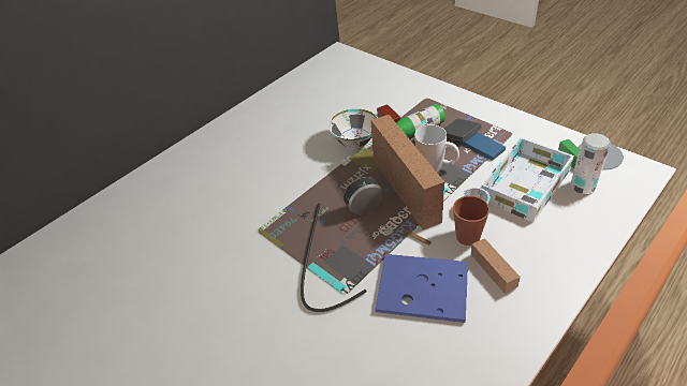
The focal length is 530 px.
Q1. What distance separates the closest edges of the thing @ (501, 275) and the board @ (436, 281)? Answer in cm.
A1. 2

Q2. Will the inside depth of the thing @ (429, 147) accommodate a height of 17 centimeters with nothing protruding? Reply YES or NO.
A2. NO.

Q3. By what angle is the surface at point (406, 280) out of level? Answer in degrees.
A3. 0

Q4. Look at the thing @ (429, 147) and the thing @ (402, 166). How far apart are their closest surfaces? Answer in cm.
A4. 3

